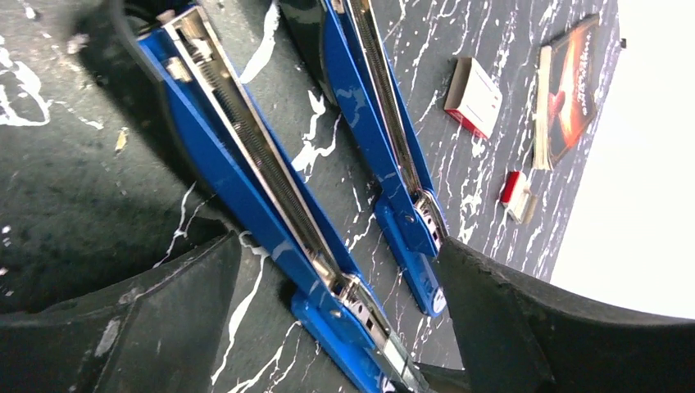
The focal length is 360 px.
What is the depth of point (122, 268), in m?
0.121
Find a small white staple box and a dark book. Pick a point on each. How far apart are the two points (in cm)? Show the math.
Small white staple box: pixel (474, 97), depth: about 25.9 cm
Dark book: pixel (565, 106), depth: about 44.9 cm
Offset across the image: about 19.6 cm
Depth offset = 44.9 - 25.9 = 19.0 cm
Straight-line distance = sqrt(offset across the image^2 + depth offset^2) = sqrt(19.6^2 + 19.0^2) = 27.3 cm
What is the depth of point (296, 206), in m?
0.140
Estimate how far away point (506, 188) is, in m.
0.384
